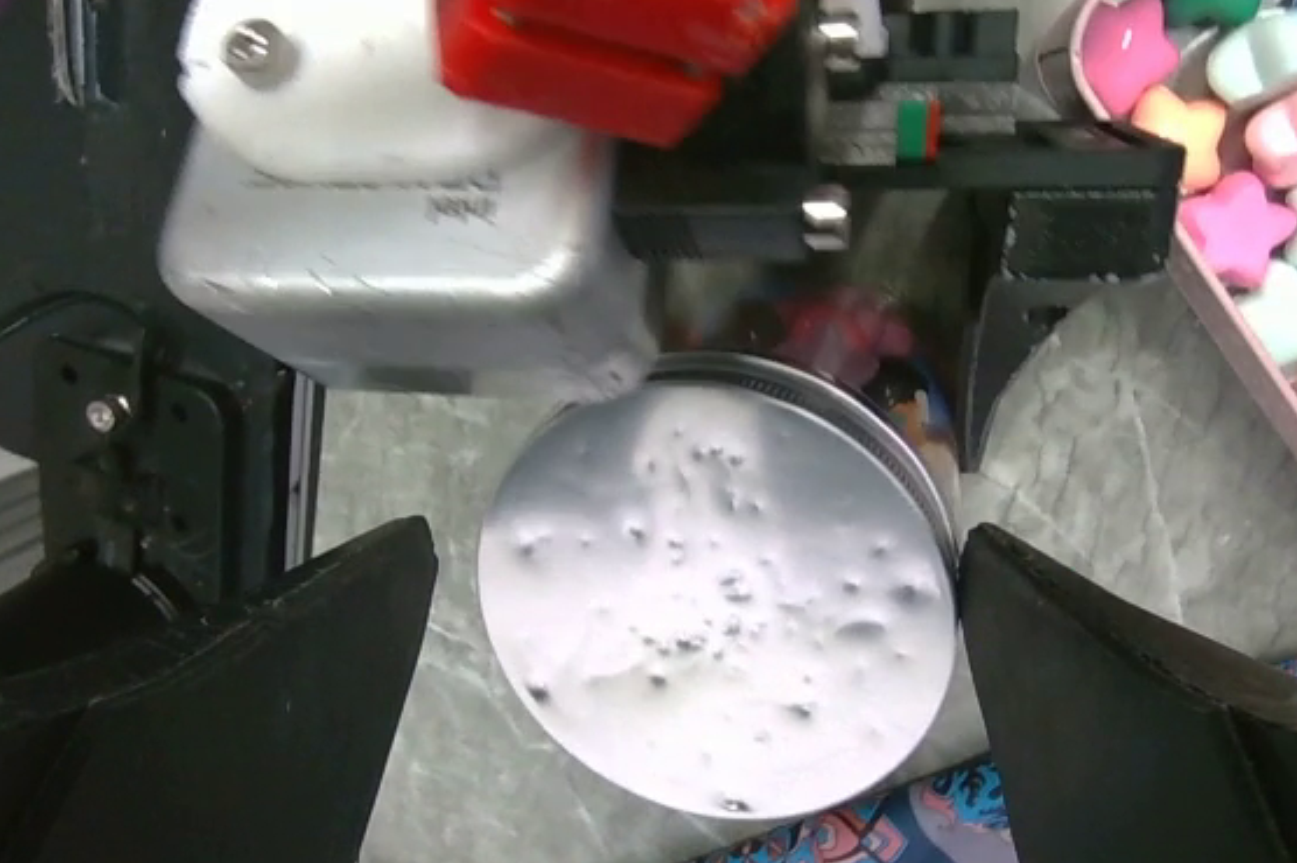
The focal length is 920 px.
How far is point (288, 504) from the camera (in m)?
0.299
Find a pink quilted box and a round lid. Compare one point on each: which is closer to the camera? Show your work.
Pink quilted box: pixel (1249, 162), depth ≈ 18.9 cm
Round lid: pixel (714, 551), depth ≈ 14.9 cm
Depths: 14.9 < 18.9
Answer: round lid
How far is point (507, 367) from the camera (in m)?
0.085
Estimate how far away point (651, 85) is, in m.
0.061
